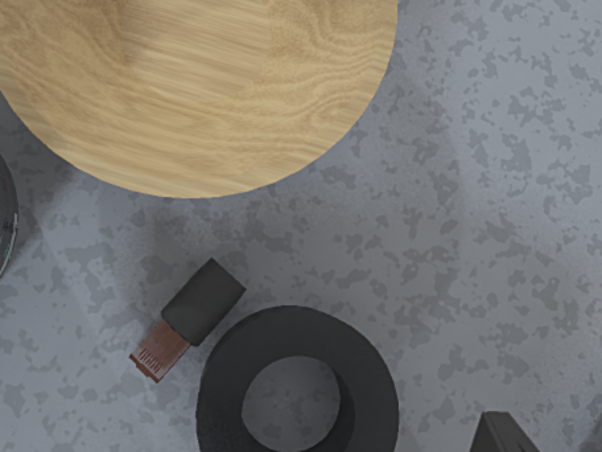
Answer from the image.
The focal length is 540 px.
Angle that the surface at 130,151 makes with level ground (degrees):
42°
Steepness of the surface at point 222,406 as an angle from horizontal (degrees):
0°
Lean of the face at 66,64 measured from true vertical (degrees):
48°
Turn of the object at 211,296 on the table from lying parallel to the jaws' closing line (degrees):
49°
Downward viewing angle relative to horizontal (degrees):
80°
